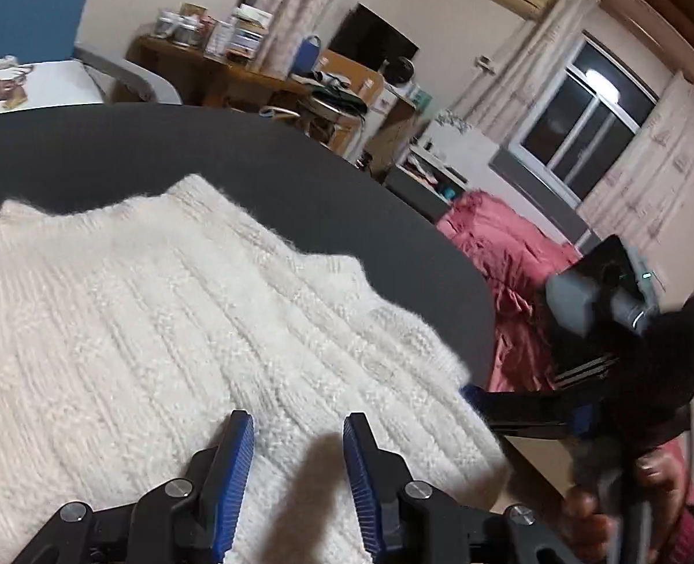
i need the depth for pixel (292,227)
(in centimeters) 31.7 centimeters
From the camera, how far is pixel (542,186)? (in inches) 97.7 inches
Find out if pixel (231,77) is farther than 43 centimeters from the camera yes
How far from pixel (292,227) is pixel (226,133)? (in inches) 8.8 inches
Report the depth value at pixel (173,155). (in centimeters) 31.1 centimeters
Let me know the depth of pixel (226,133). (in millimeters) 437 millimeters
